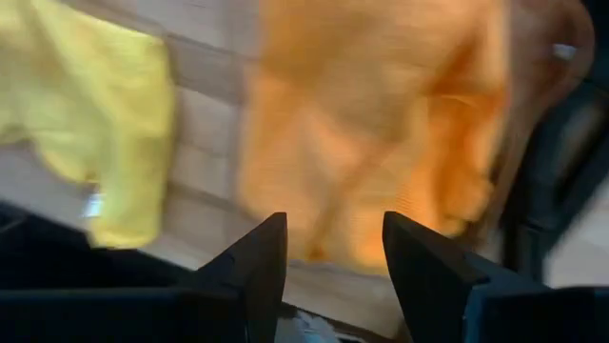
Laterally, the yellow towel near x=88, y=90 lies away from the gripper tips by 17cm to the left.
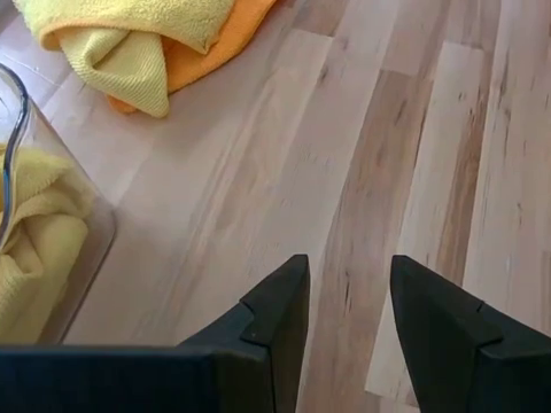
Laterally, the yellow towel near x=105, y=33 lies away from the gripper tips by 15cm to the left.
